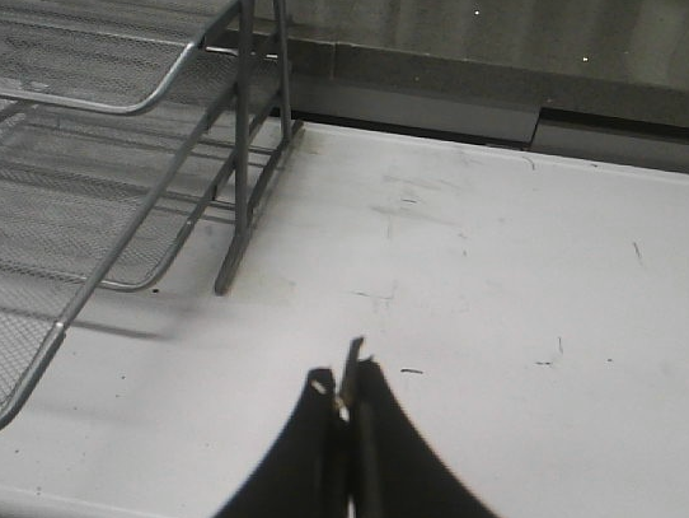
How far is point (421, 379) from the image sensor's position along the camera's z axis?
1.410 feet

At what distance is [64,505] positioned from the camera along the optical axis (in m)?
0.341

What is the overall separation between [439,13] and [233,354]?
0.504 m

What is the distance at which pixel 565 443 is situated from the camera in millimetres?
400

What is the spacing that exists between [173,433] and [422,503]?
0.337 meters

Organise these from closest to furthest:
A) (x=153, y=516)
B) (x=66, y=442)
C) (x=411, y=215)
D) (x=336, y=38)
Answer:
(x=153, y=516) < (x=66, y=442) < (x=411, y=215) < (x=336, y=38)

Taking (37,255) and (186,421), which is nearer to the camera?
(186,421)

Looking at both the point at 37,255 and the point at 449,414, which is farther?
the point at 37,255

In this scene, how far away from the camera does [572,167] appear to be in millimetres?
671

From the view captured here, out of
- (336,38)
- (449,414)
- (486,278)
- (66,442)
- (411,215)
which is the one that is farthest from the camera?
(336,38)

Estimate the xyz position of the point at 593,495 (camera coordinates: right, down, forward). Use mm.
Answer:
(145, 137, 374)

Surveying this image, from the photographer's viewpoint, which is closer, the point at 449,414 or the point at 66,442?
the point at 66,442

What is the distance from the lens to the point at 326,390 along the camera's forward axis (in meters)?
0.101

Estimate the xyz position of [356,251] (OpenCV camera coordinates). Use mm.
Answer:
(10, -7, 532)

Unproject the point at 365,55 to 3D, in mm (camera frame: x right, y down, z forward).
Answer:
(22, -210, 641)

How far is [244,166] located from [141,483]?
0.238 m

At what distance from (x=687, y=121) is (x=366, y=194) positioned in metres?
0.333

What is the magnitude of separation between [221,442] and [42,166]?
335 millimetres

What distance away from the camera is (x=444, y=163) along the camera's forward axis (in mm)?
656

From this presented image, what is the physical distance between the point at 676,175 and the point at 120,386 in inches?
23.32

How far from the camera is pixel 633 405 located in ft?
1.404

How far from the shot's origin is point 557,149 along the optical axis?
26.93 inches

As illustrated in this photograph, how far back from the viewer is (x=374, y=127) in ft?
2.298
